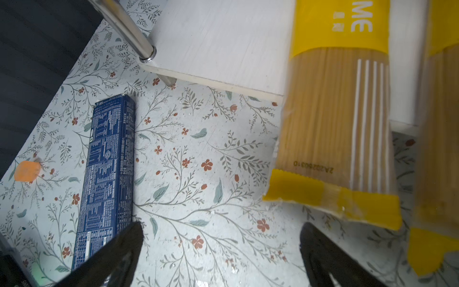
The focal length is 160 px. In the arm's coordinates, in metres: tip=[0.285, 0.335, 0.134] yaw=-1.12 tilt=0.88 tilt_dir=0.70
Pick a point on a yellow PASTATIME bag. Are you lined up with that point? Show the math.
Yellow PASTATIME bag: at (333, 172)
Spot straight below the gripper: (247, 218)
Offset right in the image ≈ 0.076 m
Offset up in the image ≈ 0.034 m
Image right, in the arm's axes = (cos(yaw), sin(yaw)) = (cos(-1.12), sin(-1.12)) = (0.436, -0.900)
Image up, in the arm's axes = (-sin(yaw), cos(yaw)) = (0.900, 0.436)
Move = offset right × image right + offset up × image up = 0.076 × (0.436, -0.900) + 0.034 × (0.900, 0.436) = (0.064, -0.054) m
Goal = tip + move = (0.285, 0.335) + (0.064, -0.054) = (0.349, 0.281) m
Length of the move = √(0.064² + (-0.054)²) = 0.084 m
Lined up (within 0.02 m)? 0.084 ≥ 0.02, so no
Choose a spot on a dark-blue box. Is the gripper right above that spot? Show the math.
Dark-blue box: at (106, 208)
Spot straight below the gripper: (247, 218)
Offset right in the image ≈ -0.196 m
Offset up in the image ≈ 0.011 m
Image right, in the arm's axes = (cos(yaw), sin(yaw)) = (cos(-1.12), sin(-1.12)) = (0.436, -0.900)
Image up, in the arm's axes = (-sin(yaw), cos(yaw)) = (0.900, 0.436)
Move = offset right × image right + offset up × image up = -0.196 × (0.436, -0.900) + 0.011 × (0.900, 0.436) = (-0.076, 0.181) m
Goal = tip + move = (0.285, 0.335) + (-0.076, 0.181) = (0.209, 0.516) m
Length of the move = √((-0.076)² + 0.181²) = 0.196 m
Lined up (within 0.02 m)? 0.196 ≥ 0.02, so no
